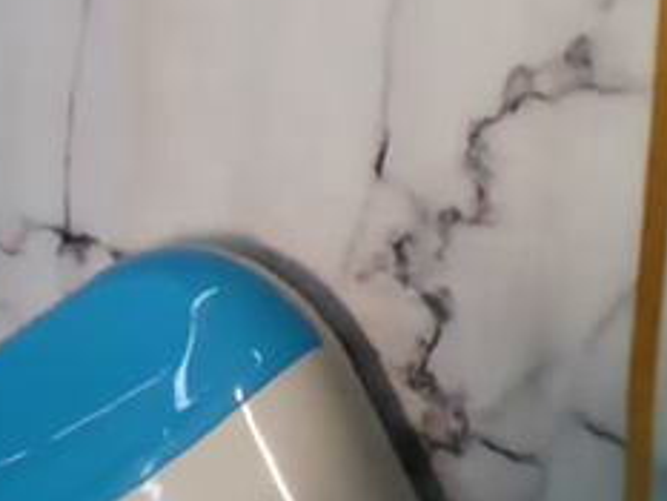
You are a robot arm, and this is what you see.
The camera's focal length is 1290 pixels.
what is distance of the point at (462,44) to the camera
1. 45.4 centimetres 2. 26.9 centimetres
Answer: 2
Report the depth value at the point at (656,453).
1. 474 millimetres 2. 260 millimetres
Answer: 2
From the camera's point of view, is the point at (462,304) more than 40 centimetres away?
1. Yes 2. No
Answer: 2
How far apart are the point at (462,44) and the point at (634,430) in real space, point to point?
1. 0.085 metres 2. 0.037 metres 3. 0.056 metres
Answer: 1
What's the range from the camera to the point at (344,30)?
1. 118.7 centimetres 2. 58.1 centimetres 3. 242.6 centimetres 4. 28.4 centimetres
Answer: 4
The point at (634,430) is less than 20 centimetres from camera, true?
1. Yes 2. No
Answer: 2
